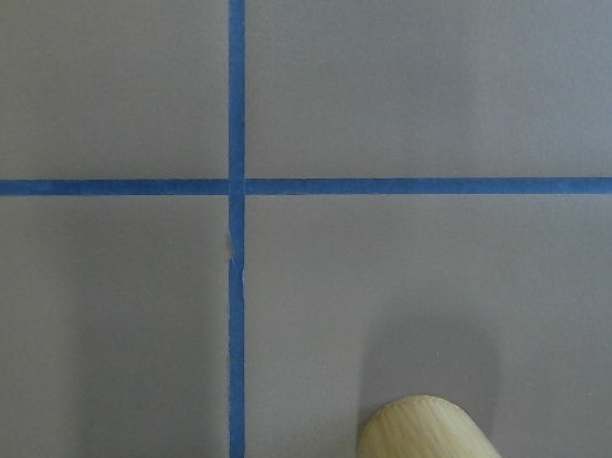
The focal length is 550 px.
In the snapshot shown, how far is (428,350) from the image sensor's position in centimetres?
35.0

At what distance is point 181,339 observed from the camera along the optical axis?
346 millimetres

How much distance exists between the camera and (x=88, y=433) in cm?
34.8

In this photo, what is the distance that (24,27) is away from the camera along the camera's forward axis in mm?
334

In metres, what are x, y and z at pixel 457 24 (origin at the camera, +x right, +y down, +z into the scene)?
(0.093, -0.126, 0.339)

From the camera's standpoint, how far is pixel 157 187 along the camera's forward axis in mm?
341

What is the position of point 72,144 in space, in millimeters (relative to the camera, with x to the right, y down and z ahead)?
(-146, -53, 338)

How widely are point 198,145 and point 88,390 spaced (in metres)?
0.17

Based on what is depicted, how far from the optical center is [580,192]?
34.6 centimetres

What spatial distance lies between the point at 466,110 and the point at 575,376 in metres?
0.18

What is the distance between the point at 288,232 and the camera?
13.53 inches

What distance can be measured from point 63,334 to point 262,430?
0.14 m

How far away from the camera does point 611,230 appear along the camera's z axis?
348 millimetres

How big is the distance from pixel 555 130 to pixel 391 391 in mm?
193

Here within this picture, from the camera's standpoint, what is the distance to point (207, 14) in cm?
33.6

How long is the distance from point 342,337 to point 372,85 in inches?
6.24

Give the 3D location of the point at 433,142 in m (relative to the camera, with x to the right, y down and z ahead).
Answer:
(0.079, -0.054, 0.343)

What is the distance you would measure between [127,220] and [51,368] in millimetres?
106
